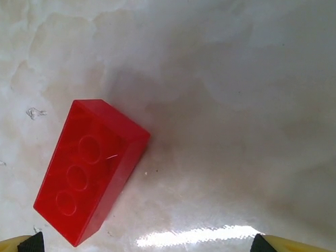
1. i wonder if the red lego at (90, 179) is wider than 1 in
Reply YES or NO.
YES
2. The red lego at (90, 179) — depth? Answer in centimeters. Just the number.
11.8
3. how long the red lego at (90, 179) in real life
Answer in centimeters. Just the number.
6.7
